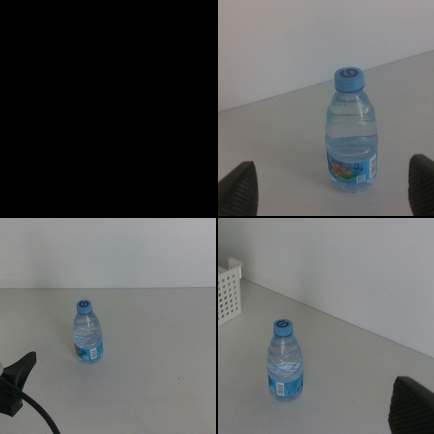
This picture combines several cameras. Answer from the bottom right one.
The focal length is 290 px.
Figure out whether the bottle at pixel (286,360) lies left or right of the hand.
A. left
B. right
A

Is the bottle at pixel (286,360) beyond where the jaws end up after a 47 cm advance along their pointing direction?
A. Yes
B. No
B

